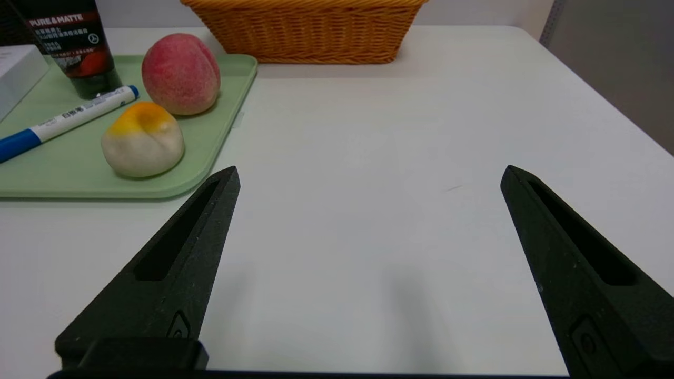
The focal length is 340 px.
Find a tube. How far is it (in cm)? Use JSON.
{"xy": [64, 24], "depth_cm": 33.7}
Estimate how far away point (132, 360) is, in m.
0.05
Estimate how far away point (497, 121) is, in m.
0.34
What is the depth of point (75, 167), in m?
0.29
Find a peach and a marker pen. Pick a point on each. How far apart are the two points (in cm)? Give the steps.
Peach: at (181, 70), depth ≈ 31.2 cm
Marker pen: at (33, 136), depth ≈ 31.0 cm
Gap across the image ≈ 14.7 cm
Depth gap = 31.2 - 31.0 = 0.2 cm
Total distance = √(gap across the image² + depth gap²) = √(14.7² + 0.2²) = 14.7 cm
